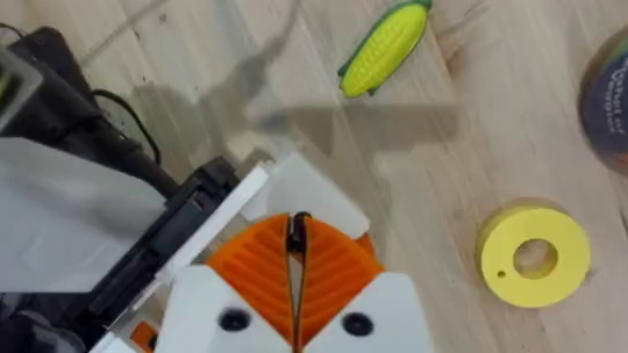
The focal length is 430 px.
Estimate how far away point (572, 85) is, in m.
0.345
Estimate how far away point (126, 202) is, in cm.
17.7
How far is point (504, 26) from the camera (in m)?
0.342
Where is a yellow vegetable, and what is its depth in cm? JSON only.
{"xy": [392, 38], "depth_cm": 32.1}
